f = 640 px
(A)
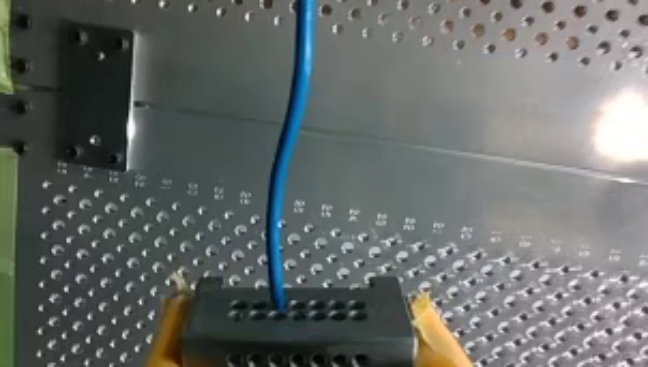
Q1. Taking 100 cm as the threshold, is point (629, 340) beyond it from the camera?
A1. no

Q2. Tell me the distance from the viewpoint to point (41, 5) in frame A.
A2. 45.3 cm

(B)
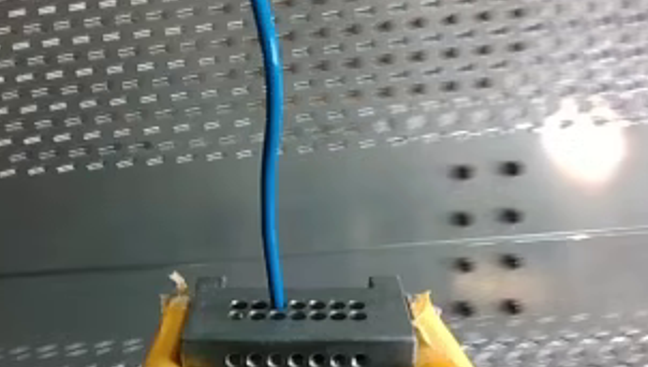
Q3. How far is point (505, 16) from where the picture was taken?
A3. 41.1 cm

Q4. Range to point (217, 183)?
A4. 42.2 cm

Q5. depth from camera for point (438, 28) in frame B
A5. 41.2 cm

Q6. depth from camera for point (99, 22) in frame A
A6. 45.2 cm

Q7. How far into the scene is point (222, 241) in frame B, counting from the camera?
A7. 42.6 cm

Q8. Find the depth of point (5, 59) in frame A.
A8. 46.0 cm

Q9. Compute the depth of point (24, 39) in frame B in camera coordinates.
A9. 41.4 cm

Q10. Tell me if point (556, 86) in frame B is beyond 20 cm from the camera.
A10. yes

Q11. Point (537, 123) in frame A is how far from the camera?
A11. 44.4 cm

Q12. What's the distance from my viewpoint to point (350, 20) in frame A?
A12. 44.0 cm

